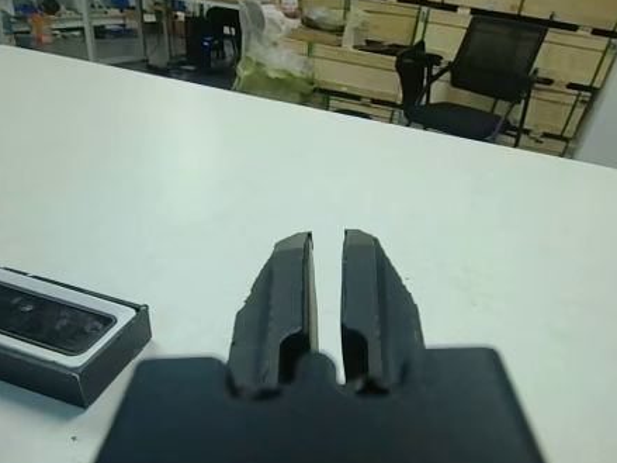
Looking at the spot at (538, 90) and the spot at (420, 263), the camera sits closer to the spot at (420, 263).
The spot at (138, 6) is more remote from the camera than the spot at (120, 211) by 334.4 cm.
Comparing the spot at (44, 273) and the spot at (505, 235), the more distant object is the spot at (505, 235).
The camera is separated from the spot at (467, 239) by 35.1 cm.
The spot at (120, 211) and the spot at (138, 6) are 403.1 cm apart.
